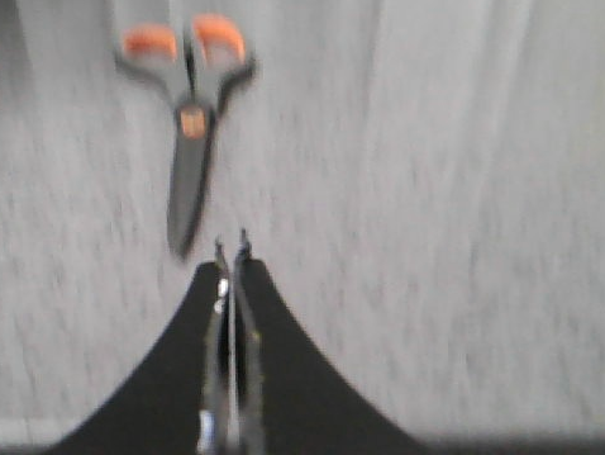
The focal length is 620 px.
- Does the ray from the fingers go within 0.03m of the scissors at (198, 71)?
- Yes
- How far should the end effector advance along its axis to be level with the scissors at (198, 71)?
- Approximately 22.0cm
